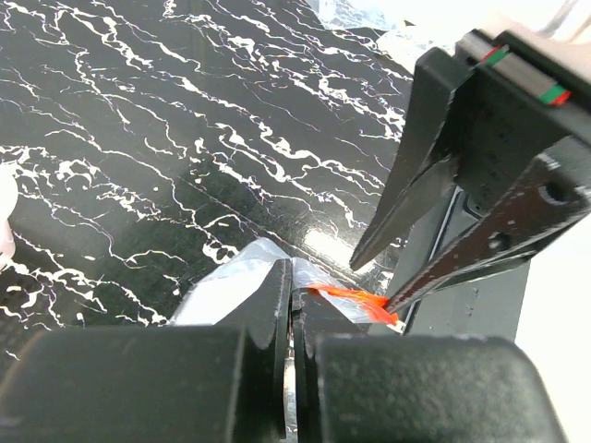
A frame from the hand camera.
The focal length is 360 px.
Question: Where along the depth axis is the spot at <398, 372>, counting from the camera?
Answer: 3.2 centimetres

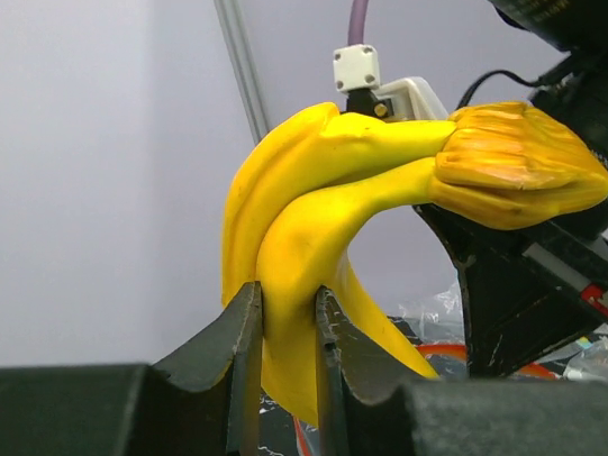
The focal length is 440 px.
Question: Where along the depth axis is the spot at <43, 233>, counting from the camera?
Answer: 53.3 centimetres

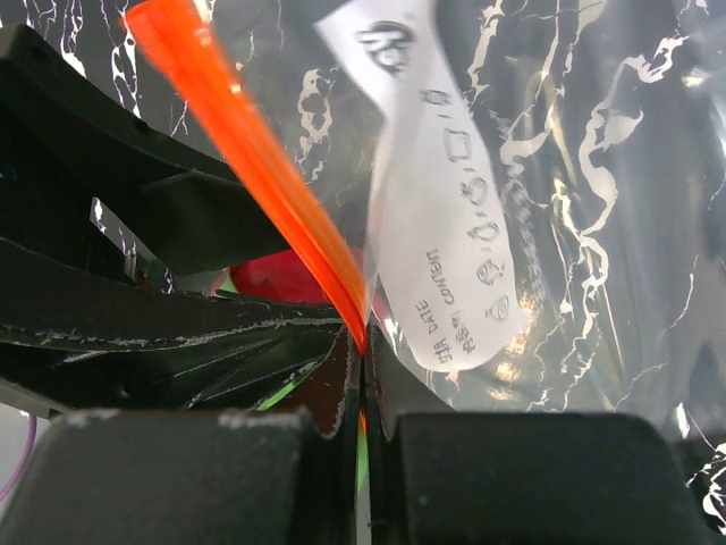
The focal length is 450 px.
Question: Where along the depth axis is the spot at <62, 344>, counting from the camera?
Answer: 9.1 centimetres

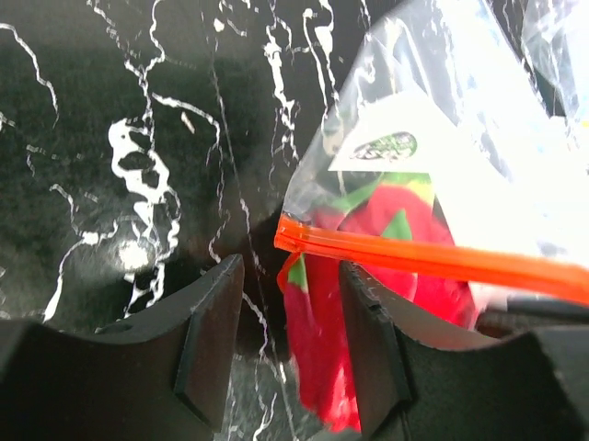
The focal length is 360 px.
Question: Where along the depth axis is the spot at <217, 358>, counting from the camera?
Answer: 10.9 centimetres

